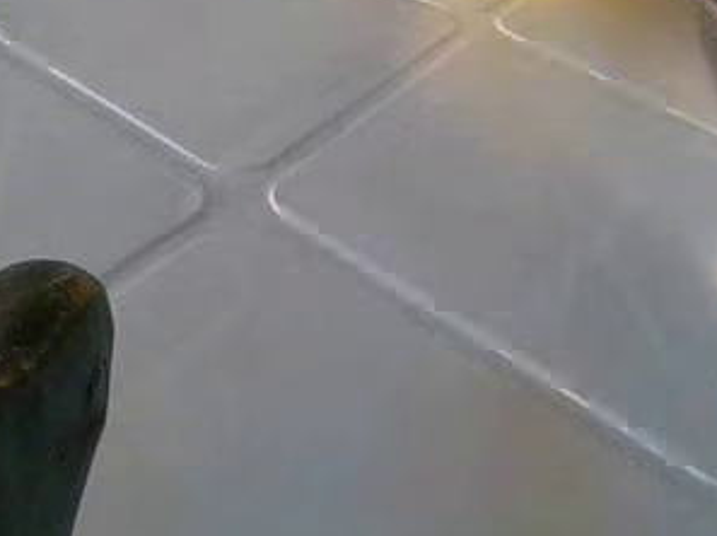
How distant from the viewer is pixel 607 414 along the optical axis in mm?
152

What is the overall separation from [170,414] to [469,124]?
0.112 meters

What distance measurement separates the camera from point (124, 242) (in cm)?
17.1

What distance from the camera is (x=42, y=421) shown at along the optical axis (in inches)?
3.09

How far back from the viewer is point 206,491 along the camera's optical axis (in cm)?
13.0

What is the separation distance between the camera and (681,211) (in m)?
0.205

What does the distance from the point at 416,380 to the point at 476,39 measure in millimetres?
136

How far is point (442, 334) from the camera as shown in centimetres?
16.2

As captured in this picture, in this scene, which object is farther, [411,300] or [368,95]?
[368,95]

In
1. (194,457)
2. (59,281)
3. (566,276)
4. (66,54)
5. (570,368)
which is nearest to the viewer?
(59,281)

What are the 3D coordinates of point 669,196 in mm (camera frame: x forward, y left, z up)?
(208, -67, 15)

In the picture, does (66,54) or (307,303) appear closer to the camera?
(307,303)

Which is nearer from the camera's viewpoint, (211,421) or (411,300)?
(211,421)

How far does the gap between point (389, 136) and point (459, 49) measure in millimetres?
55

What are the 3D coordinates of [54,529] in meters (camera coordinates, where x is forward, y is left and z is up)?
(0.084, 0.026, -0.023)

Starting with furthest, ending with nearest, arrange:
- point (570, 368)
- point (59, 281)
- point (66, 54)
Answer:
1. point (66, 54)
2. point (570, 368)
3. point (59, 281)

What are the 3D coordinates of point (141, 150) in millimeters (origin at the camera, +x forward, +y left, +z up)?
(195, 43, 23)

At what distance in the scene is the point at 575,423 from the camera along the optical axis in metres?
0.150

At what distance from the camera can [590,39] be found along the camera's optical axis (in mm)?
269

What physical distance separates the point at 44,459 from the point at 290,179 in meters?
0.120

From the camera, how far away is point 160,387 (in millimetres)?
144

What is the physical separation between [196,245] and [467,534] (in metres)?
0.073

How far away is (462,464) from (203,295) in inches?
2.04
